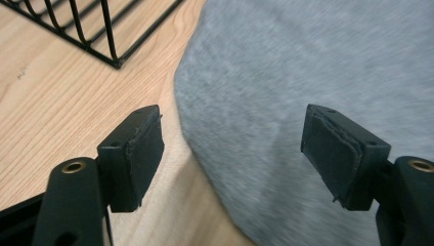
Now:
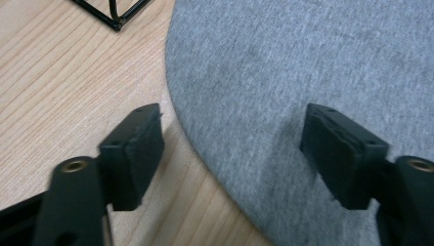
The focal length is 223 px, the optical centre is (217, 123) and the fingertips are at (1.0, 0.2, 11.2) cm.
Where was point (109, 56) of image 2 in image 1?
[111, 90]
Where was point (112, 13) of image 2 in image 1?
[112, 56]
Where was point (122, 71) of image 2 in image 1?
[122, 100]
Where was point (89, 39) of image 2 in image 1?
[96, 78]
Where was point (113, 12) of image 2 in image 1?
[113, 55]
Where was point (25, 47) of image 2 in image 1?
[47, 90]
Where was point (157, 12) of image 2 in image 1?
[150, 50]
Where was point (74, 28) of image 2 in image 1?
[84, 71]
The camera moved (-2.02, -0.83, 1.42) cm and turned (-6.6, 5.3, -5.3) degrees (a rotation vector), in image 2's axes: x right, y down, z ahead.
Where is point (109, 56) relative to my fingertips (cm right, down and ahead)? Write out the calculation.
Same point in image 1: (111, 90)
Lens distortion: small
Without the rotation = (111, 90) rotated by (6.6, -5.3, 5.3) degrees = (86, 49)
Disparity in x = 86 - 109 = -23 px
Pixels from centre = 86 - 217 = -131 px
Depth = (focal length * move right - pixels from centre * move ahead) / disparity = (223 * (-2.02) - (-131) * 1.42) / (-23) = (-450.46 - (-186.02)) / (-23) = -264.44 / (-23) = 11.5 cm
Right of the camera = (x - centre x) * depth / focal length = (109 - 217) * 11.5 / 223 = -5.6 cm
Down from the camera = (y - centre y) * depth / focal length = (56 - 123) * 11.5 / 223 = -3.5 cm
From the fingertips = (right, down, depth) - fingertips = (-5.6, -3.5, 11.5) - (1.0, 0.2, 11.2) = (-6.6, -3.7, 0.3) cm
Would closing now pinch that exact spot? no
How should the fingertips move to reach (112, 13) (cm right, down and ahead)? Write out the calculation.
Same point in image 1: (112, 56)
Lens distortion: small
Without the rotation = (112, 56) rotated by (6.6, -5.3, 5.3) degrees = (89, 11)
Disparity in x = 89 - 112 = -23 px
Pixels from centre = 89 - 217 = -128 px
Depth = (focal length * move right - pixels from centre * move ahead) / disparity = (223 * (-2.02) - (-128) * 1.42) / (-23) = (-450.46 - (-181.76)) / (-23) = -268.7 / (-23) = 11.7 cm
Right of the camera = (x - centre x) * depth / focal length = (112 - 217) * 11.7 / 223 = -5.5 cm
Down from the camera = (y - centre y) * depth / focal length = (13 - 123) * 11.7 / 223 = -5.8 cm
From the fingertips = (right, down, depth) - fingertips = (-5.5, -5.8, 11.7) - (1.0, 0.2, 11.2) = (-6.5, -6.0, 0.5) cm
Would closing now pinch that exact spot? no
